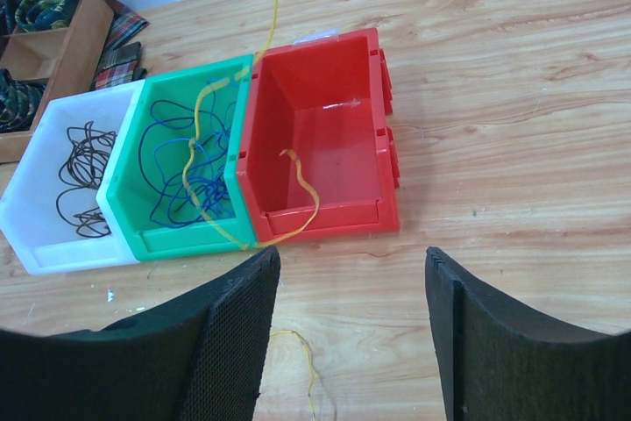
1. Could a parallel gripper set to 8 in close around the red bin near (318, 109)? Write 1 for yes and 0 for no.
1
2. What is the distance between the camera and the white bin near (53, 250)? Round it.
I'd say 0.35 m.
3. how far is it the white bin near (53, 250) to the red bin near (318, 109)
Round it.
I'd say 0.29 m.
